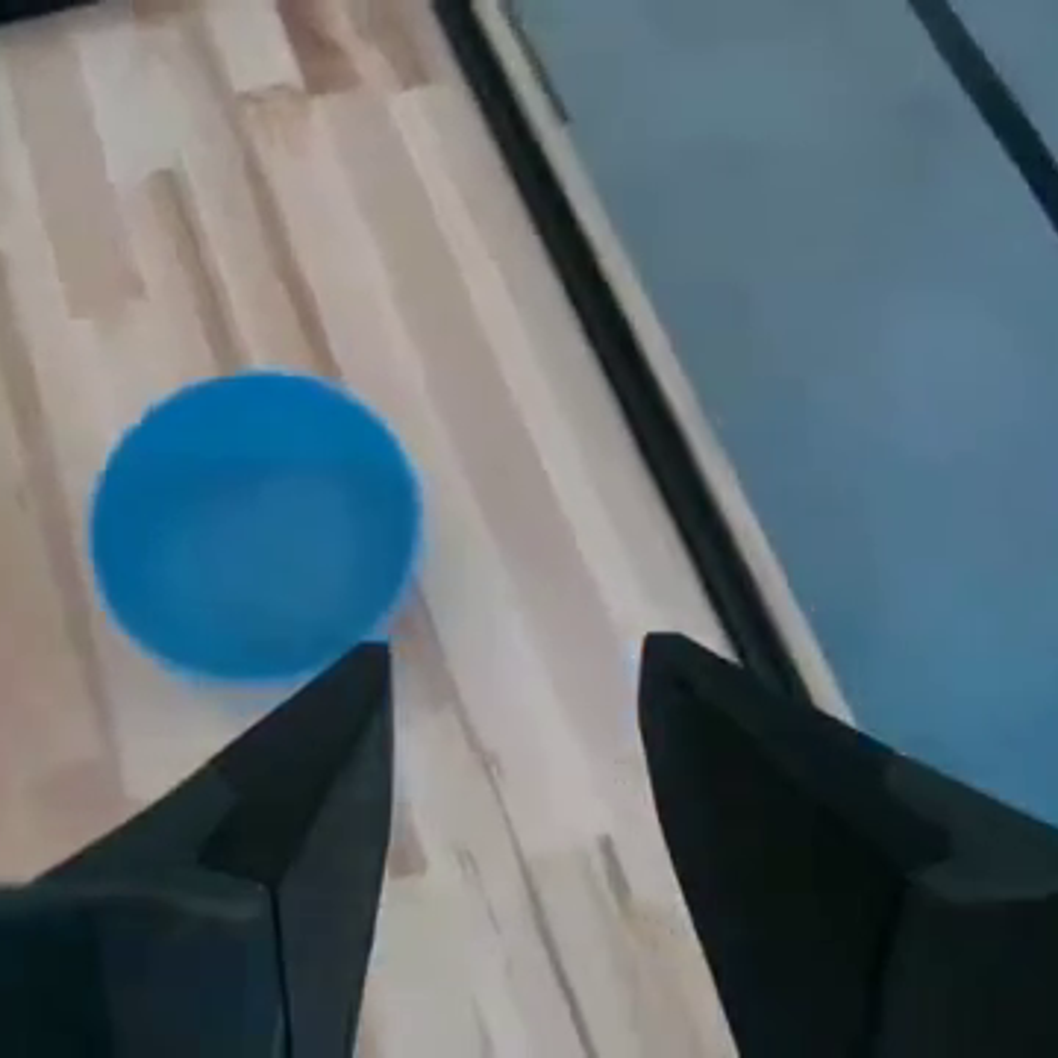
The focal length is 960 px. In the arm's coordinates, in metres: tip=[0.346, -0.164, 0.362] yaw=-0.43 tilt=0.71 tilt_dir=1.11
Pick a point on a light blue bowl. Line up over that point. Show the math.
Light blue bowl: pixel (254, 518)
Going straight down, the gripper lands at: (437, 838)
Offset right in the picture ≈ -0.094 m
Offset up in the picture ≈ 0.158 m
Picture right, in the arm's axes = (cos(yaw), sin(yaw)) = (cos(-0.43), sin(-0.43)) = (0.909, -0.417)
Picture up, in the arm's axes = (-sin(yaw), cos(yaw)) = (0.417, 0.909)
Move = offset right · picture right + offset up · picture up = -0.094 · (0.909, -0.417) + 0.158 · (0.417, 0.909) = (-0.020, 0.183) m
Target = tip + move = (0.346, -0.164) + (-0.020, 0.183) = (0.326, 0.019) m
Distance to move = √((-0.020)² + 0.183²) = 0.184 m
Lined up to begin with (within 0.02 m)? 0.184 ≥ 0.02, so no
